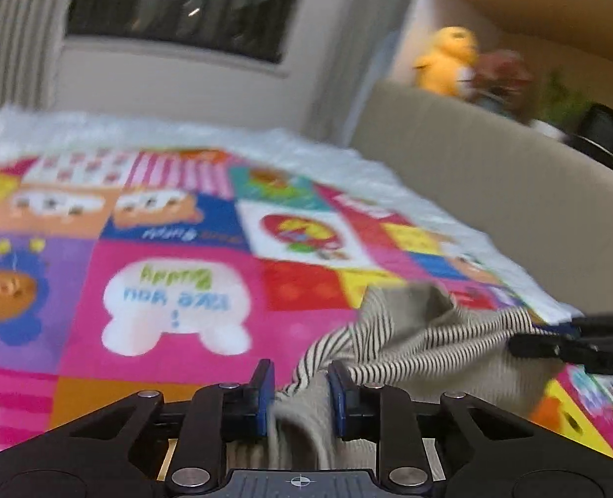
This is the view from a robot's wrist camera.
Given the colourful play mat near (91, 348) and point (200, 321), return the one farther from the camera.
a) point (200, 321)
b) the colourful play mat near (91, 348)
a

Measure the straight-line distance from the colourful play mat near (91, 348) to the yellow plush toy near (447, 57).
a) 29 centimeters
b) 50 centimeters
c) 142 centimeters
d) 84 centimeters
c

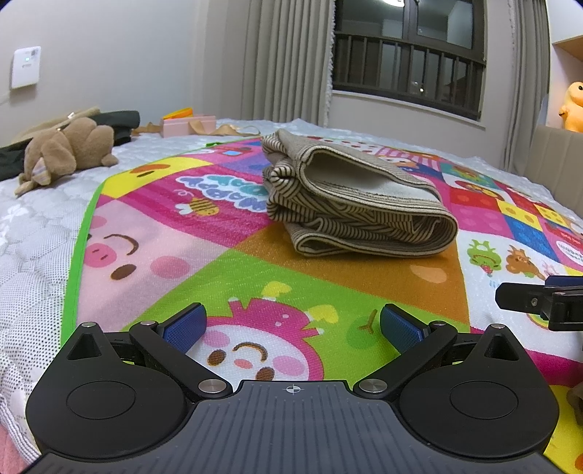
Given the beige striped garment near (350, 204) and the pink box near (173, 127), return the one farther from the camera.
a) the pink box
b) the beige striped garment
a

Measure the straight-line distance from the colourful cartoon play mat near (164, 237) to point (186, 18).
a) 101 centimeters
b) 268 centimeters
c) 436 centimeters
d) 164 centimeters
d

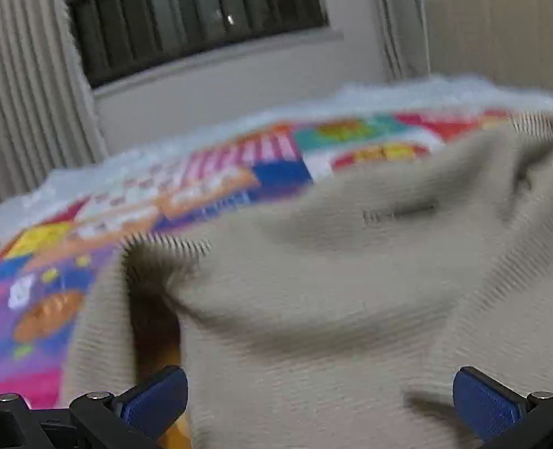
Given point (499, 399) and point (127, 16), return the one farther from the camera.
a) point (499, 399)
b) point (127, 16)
b

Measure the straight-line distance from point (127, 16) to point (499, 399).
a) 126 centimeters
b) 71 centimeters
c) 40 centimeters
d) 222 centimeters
d

